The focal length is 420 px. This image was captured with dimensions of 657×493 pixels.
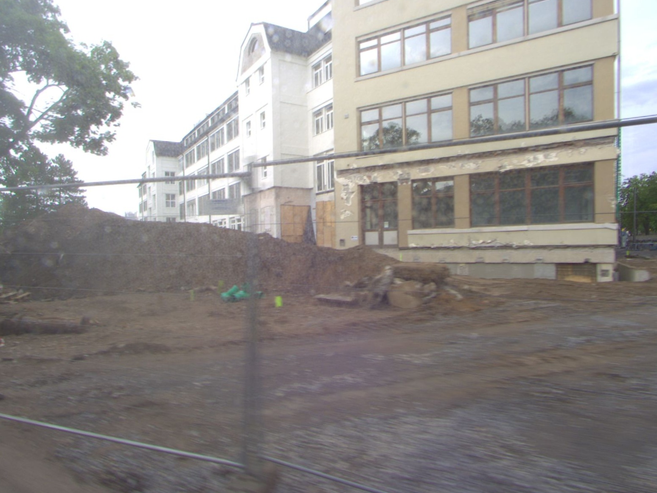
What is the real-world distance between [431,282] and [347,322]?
2.98 metres

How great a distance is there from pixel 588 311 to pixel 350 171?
16423 mm

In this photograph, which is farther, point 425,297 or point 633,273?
point 633,273

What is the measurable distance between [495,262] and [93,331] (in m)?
18.3

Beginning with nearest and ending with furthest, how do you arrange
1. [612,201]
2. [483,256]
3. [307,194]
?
[612,201] < [483,256] < [307,194]

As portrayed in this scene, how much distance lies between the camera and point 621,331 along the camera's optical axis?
7.40 meters

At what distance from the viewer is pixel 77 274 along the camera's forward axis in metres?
13.3

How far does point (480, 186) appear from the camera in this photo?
21260 mm

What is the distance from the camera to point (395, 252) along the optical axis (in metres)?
23.1

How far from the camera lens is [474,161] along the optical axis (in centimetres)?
2119

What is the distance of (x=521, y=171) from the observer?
2039 centimetres

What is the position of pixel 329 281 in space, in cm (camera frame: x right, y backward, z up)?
(0, -1274, -103)

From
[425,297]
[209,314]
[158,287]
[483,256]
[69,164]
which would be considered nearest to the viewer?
[209,314]

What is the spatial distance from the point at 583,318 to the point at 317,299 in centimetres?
569

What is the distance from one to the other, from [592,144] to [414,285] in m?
14.7

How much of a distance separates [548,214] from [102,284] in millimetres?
18849

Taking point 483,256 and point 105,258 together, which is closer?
point 105,258

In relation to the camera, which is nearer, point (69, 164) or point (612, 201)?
point (612, 201)

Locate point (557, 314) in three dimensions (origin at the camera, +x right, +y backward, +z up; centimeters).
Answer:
(471, -896, -136)

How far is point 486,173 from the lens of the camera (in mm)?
20915

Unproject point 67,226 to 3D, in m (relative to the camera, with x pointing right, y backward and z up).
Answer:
(-17.00, -25.97, 1.27)

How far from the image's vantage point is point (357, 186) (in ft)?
78.7

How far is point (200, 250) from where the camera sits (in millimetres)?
14399
